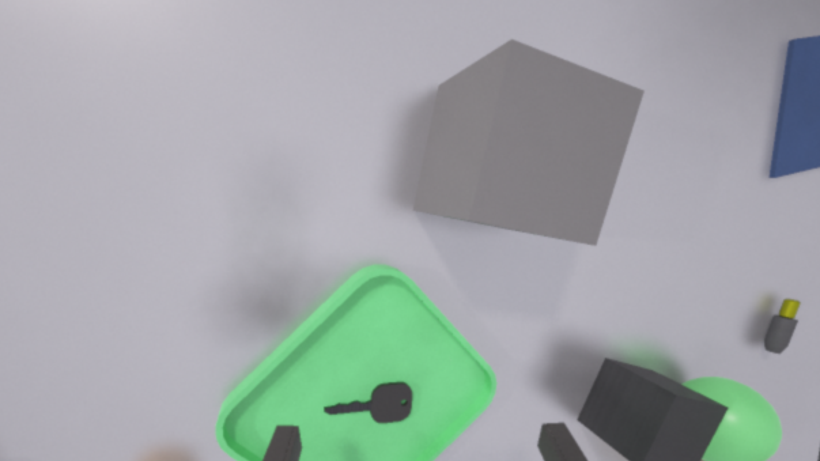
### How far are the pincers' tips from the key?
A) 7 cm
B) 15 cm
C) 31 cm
A

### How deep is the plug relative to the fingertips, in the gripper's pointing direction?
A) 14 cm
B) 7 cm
A

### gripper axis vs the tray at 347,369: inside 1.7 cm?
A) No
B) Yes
A

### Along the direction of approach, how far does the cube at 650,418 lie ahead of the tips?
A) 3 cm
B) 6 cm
B

